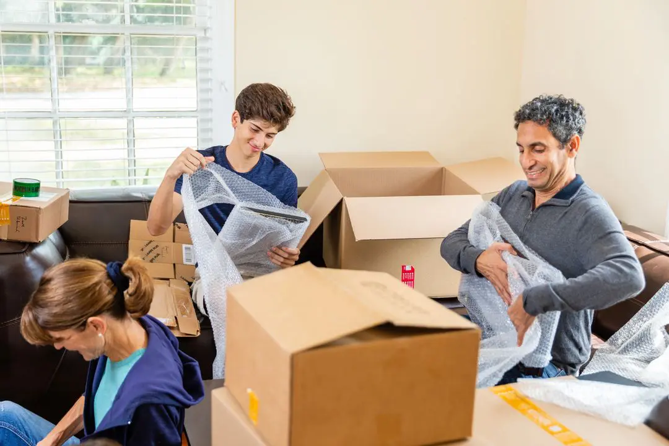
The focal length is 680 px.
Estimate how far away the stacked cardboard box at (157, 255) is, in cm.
285.9
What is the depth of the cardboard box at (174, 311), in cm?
253.5
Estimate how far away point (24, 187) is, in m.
2.518
